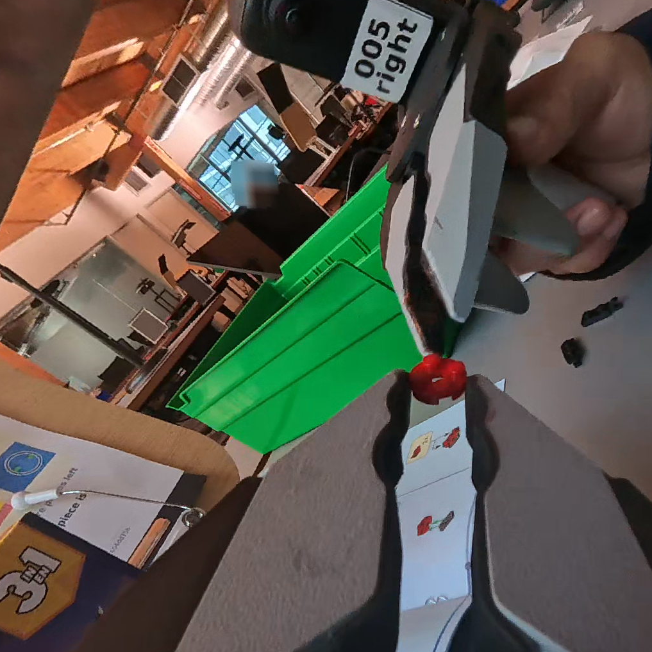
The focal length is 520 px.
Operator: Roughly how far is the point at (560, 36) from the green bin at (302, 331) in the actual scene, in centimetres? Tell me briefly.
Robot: The Euclidean distance from the point at (560, 36) to the green bin at (302, 331) measures 34.3 centimetres.
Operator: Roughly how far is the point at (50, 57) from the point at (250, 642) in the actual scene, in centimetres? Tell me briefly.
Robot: The Euclidean distance from the point at (50, 57) to the point at (250, 642) measures 517.7 centimetres.
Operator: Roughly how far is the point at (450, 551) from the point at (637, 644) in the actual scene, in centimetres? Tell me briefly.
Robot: The Euclidean distance from the point at (450, 551) to the point at (637, 644) measures 16.7 centimetres.
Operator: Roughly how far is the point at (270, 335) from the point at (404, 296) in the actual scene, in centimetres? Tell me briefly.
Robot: The Euclidean distance from the point at (270, 335) to the point at (404, 296) measures 23.9 centimetres.
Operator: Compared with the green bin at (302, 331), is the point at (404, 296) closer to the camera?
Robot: yes
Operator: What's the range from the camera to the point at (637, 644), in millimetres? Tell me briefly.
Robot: From the viewpoint of this photo, the point at (637, 644) is 53 millimetres away.
